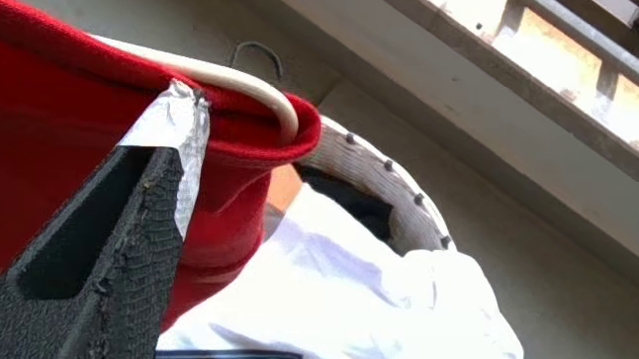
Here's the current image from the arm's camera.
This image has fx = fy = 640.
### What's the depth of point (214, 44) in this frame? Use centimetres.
~95.1 centimetres

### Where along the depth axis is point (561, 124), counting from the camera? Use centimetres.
~68.8 centimetres

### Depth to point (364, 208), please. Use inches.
~23.2 inches

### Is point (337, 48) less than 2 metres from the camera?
yes

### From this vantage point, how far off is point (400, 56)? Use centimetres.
~81.4 centimetres

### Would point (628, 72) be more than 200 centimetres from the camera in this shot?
no

